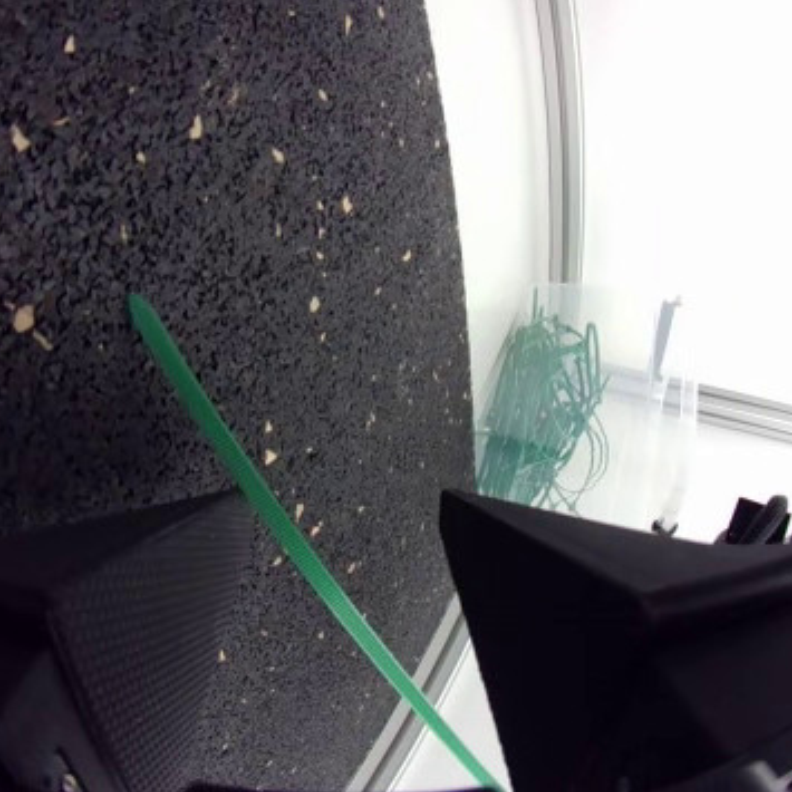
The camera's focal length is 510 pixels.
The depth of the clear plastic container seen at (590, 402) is 37 cm.
